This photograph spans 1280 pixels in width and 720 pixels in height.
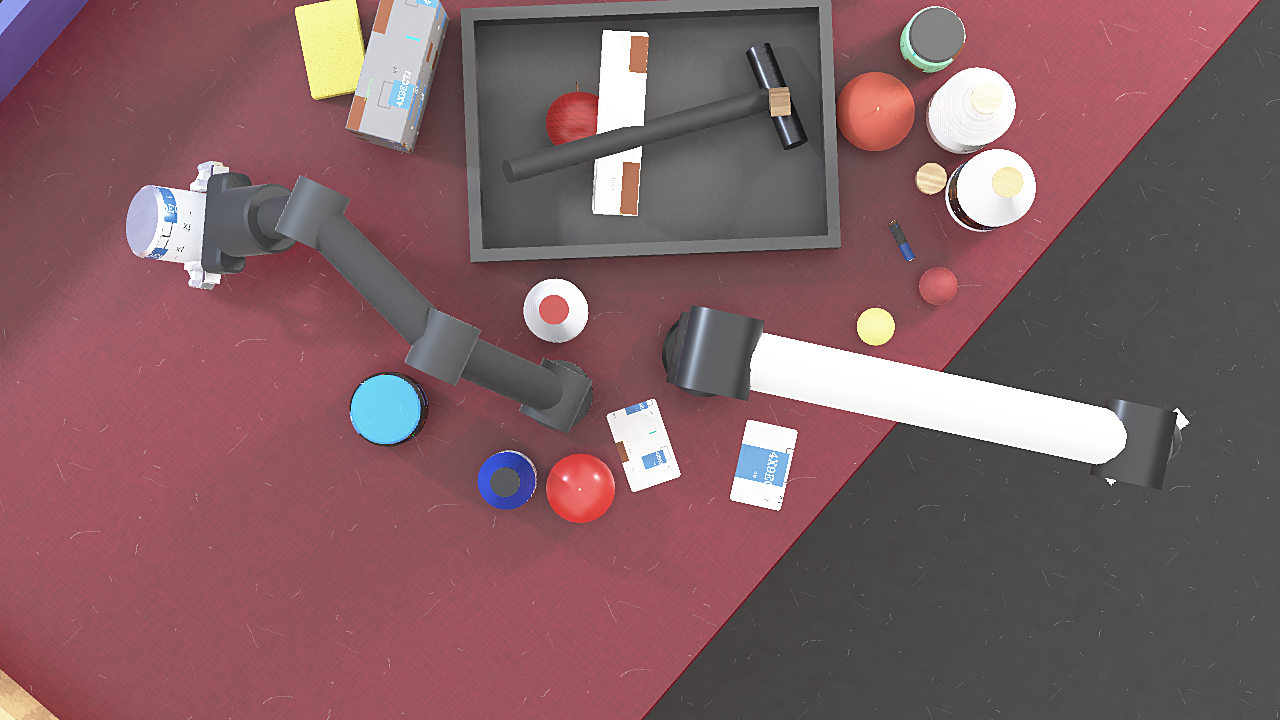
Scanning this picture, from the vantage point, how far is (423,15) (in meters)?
3.927

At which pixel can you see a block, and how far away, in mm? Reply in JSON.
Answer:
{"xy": [779, 102], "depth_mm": 4074}

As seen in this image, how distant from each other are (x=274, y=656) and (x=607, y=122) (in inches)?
25.97

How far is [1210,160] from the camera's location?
4.851m

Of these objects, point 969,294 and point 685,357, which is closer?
point 685,357

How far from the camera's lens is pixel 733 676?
4.850 meters

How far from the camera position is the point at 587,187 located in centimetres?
413.5

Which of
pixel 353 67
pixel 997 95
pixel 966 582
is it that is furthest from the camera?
pixel 966 582

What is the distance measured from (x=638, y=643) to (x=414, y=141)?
573 mm

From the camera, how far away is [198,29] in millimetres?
4138

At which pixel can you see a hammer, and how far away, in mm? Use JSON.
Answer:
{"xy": [670, 125], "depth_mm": 4051}

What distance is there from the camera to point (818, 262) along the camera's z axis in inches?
162.91

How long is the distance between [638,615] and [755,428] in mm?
230

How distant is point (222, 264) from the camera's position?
3974mm

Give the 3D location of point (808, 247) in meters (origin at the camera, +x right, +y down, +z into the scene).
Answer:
(0.173, -0.115, 4.063)

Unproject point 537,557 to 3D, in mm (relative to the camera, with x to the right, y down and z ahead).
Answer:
(-107, 206, 4137)

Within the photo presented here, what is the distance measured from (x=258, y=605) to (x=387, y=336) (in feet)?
1.022

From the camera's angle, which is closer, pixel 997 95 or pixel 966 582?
pixel 997 95

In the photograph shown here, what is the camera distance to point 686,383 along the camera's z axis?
11.596ft
